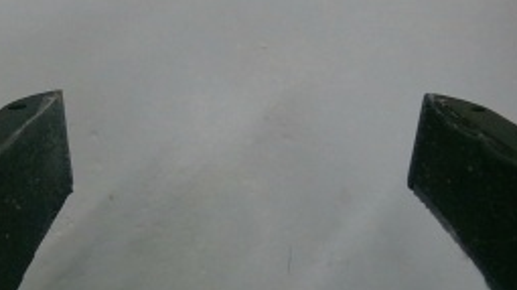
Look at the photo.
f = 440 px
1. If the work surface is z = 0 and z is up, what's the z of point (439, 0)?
0.0 cm
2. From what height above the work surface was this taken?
13.1 cm
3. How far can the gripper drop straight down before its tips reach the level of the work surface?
3.6 cm
